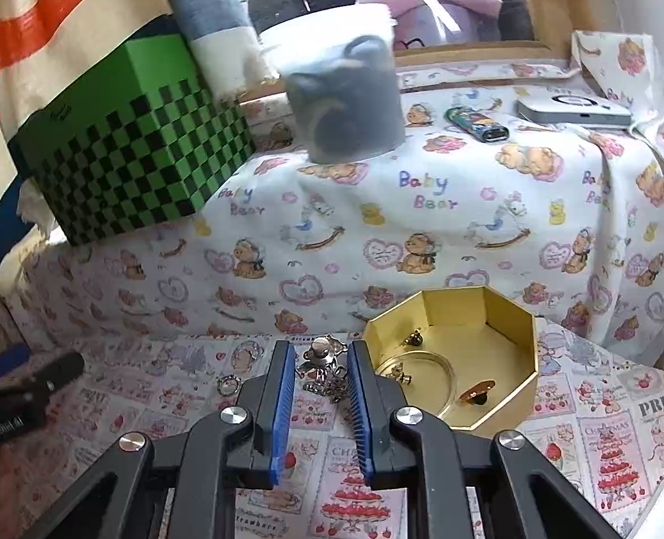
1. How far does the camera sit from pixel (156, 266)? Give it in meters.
Approx. 0.29 m
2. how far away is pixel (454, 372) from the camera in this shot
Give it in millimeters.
Approx. 221 mm
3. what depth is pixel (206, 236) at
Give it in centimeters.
Approx. 26 cm
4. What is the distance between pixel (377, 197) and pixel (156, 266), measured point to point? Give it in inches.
Approx. 9 in
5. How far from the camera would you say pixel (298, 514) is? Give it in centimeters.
Approx. 17 cm
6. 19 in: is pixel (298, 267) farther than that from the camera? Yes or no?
No
